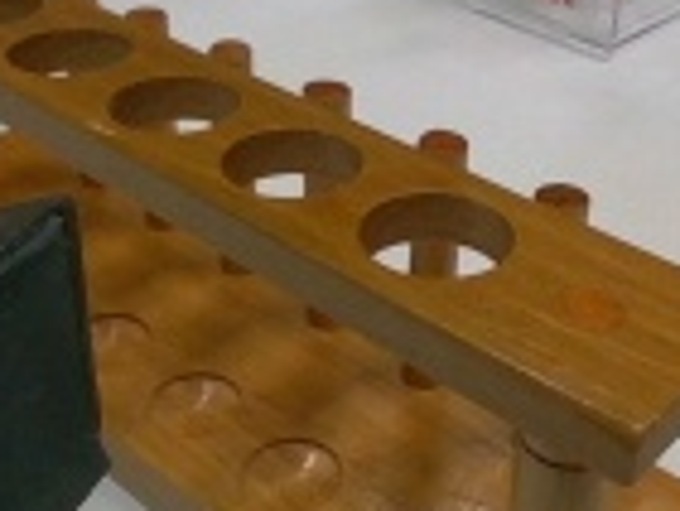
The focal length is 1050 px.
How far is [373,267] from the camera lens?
0.479 feet

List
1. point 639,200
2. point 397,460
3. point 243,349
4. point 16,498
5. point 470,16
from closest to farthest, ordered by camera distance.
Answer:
1. point 16,498
2. point 397,460
3. point 243,349
4. point 639,200
5. point 470,16

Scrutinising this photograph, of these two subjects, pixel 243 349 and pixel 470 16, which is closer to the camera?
pixel 243 349

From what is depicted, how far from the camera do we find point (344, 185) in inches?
6.44

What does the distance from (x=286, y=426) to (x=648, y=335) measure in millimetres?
105

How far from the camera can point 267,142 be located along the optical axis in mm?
180

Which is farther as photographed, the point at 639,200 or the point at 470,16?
the point at 470,16

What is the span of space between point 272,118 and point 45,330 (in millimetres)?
103

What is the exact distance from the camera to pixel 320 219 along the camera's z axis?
0.156 metres

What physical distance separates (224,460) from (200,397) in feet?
0.062

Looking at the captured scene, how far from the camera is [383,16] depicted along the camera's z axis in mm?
439

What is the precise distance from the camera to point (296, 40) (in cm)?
42.0

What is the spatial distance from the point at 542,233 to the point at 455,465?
0.074 m

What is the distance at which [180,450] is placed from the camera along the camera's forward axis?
217 mm

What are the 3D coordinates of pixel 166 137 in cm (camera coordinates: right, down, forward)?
(-2.8, -2.0, 17.7)

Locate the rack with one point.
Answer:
(282,320)

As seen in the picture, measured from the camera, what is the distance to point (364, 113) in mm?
368

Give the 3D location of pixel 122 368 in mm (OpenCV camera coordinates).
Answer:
(-45, 24, 237)
